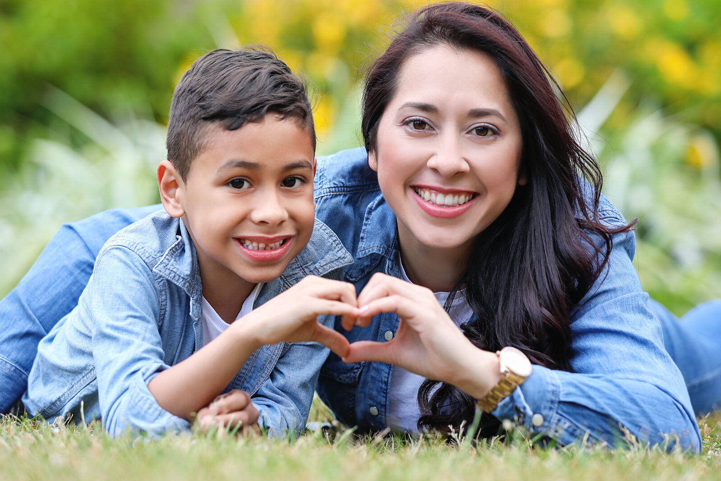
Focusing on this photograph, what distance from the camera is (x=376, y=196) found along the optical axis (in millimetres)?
3034

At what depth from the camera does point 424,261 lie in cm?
286

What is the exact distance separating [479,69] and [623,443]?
4.05 ft

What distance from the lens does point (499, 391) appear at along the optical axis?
2.21 metres

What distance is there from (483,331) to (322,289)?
0.81 meters

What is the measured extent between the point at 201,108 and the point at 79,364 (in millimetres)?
916

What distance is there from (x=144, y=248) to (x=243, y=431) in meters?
0.65

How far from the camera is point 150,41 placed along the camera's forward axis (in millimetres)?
7104

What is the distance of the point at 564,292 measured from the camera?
259 centimetres

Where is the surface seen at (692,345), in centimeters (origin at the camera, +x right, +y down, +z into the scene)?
(148, 47, 351)

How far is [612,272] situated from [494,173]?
54cm

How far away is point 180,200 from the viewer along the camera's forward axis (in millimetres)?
2471

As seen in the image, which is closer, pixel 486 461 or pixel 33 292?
pixel 486 461

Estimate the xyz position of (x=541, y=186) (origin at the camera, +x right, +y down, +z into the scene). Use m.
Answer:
(0.62, -0.19, 2.70)

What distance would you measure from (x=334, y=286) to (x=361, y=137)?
120 inches

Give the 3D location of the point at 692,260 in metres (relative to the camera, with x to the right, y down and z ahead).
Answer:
(2.17, 0.13, 5.12)

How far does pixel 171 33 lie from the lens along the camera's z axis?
7130mm

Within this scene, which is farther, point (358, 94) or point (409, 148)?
point (358, 94)

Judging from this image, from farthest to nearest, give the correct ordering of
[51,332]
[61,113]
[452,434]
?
[61,113] → [51,332] → [452,434]

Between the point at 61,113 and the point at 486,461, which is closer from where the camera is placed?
the point at 486,461

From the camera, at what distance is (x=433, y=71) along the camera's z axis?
8.39ft

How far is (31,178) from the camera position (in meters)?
6.18

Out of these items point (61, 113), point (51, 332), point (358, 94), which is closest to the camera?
point (51, 332)
